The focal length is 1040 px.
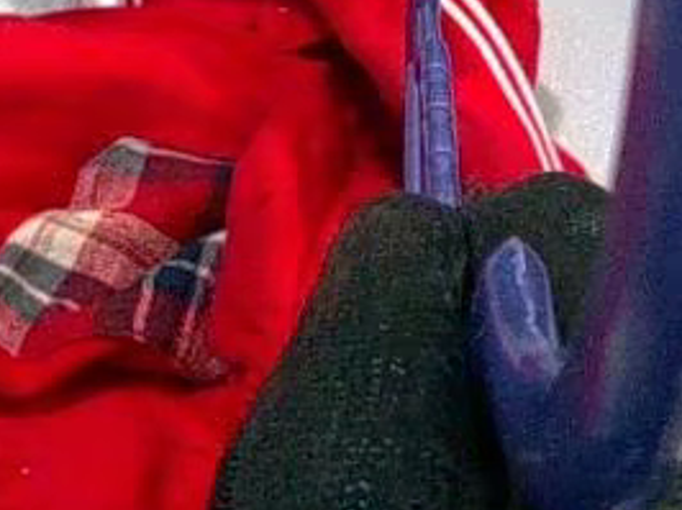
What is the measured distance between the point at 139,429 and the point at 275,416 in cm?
18.5

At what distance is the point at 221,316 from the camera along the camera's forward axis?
0.842ft

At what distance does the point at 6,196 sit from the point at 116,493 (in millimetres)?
86

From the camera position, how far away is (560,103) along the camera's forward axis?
1.368 feet

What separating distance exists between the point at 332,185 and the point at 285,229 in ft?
0.12

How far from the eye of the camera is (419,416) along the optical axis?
0.209 ft

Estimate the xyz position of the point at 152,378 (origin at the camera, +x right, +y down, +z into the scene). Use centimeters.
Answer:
(-4.5, 2.9, 25.6)

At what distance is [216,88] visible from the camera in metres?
0.29

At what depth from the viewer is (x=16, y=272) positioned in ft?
0.83

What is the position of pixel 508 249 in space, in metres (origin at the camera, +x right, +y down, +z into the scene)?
(0.012, -0.001, 0.073)

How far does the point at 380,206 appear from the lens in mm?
85

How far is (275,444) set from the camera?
64 millimetres

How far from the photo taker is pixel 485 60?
0.979ft

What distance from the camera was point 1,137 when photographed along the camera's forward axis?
0.893 feet

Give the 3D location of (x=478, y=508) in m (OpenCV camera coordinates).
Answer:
(0.008, 0.015, 0.063)
